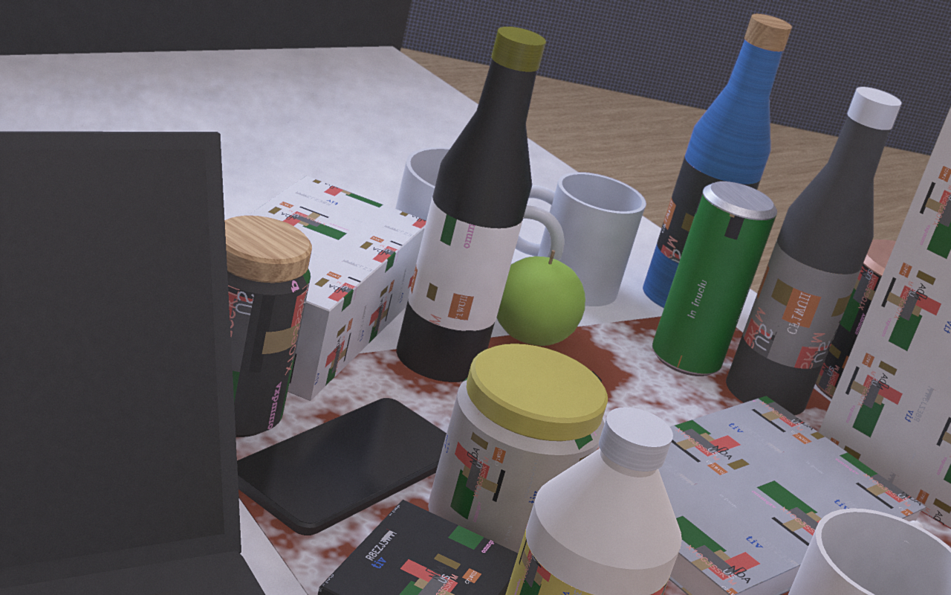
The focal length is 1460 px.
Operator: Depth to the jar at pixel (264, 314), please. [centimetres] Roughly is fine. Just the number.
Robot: 81
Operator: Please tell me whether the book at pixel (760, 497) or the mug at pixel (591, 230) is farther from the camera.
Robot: mug
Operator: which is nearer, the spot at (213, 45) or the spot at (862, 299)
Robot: spot at (862, 299)
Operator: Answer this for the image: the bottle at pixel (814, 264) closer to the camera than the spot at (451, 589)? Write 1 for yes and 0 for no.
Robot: 0
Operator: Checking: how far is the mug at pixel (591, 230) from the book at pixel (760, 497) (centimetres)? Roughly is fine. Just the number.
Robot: 27
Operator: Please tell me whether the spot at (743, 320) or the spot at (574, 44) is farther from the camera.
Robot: spot at (574, 44)
